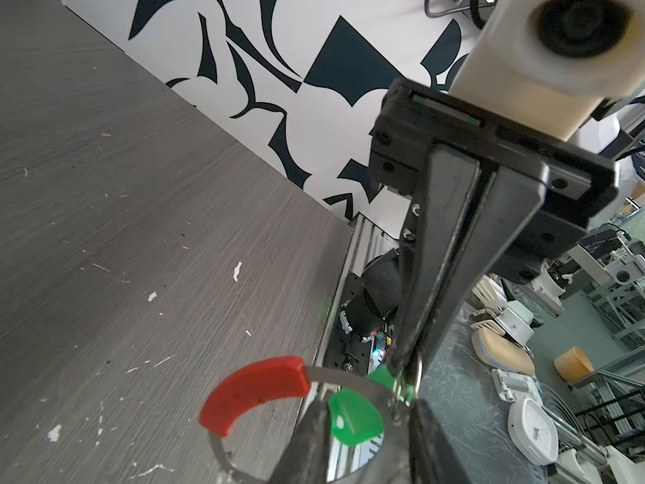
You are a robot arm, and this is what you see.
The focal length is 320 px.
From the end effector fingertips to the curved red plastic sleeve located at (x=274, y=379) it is 48 mm.
